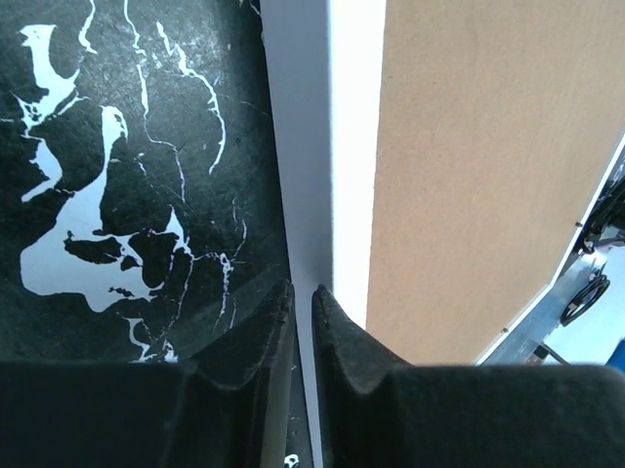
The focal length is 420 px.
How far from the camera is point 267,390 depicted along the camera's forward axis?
6.9cm

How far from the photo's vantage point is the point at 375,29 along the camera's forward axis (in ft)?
0.329

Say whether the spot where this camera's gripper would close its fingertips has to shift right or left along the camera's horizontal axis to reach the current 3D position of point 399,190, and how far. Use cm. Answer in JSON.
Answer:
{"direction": "right", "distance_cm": 3.7}

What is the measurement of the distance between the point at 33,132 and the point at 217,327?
9.1cm

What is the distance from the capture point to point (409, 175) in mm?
159

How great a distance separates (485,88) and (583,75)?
103 mm

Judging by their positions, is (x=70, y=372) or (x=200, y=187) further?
(x=200, y=187)

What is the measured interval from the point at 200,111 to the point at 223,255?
0.049m

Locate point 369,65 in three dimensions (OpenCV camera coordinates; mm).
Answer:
(14, -42, 105)

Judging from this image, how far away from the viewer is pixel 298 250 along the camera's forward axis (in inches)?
5.88

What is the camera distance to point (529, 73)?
0.602 feet

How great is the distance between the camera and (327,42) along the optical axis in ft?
0.309

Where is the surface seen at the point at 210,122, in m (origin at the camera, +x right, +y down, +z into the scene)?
(-0.027, -0.029, 0.111)

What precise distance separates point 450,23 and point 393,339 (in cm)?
15.8

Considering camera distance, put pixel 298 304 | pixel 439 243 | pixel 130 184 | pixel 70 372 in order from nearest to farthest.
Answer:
1. pixel 70 372
2. pixel 130 184
3. pixel 298 304
4. pixel 439 243

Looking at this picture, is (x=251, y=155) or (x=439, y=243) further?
(x=439, y=243)

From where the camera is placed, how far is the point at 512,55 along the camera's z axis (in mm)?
166

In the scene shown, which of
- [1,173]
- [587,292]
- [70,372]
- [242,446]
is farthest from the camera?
[587,292]

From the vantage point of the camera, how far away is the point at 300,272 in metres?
0.156

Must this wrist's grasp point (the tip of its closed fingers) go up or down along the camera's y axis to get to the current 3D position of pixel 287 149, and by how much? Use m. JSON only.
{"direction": "up", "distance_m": 0.044}

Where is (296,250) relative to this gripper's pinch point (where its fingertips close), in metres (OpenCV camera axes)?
(-0.002, -0.013, 0.001)

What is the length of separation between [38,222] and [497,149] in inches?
7.33

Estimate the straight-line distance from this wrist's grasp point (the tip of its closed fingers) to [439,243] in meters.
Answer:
0.090

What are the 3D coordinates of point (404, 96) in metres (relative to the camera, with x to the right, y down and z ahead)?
(0.029, -0.044, 0.134)

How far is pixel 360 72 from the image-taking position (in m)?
0.105

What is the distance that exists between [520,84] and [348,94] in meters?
0.115

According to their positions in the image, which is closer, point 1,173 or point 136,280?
point 1,173
